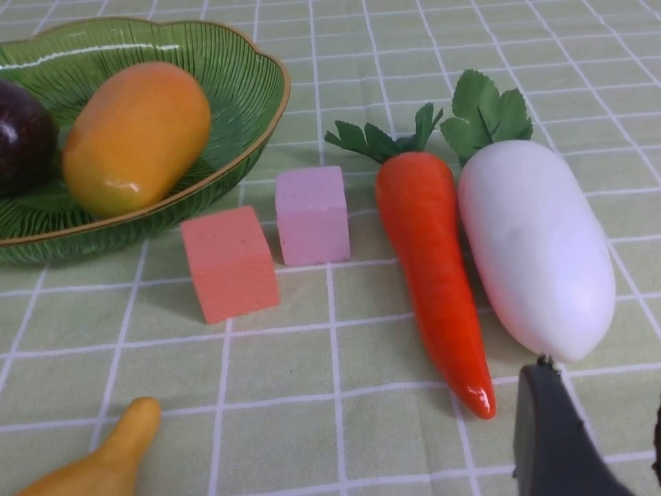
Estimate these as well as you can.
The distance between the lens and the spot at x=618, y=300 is twelve inches.
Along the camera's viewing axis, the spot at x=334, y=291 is thirteen inches out.
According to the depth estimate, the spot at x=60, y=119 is eighteen inches from the camera.
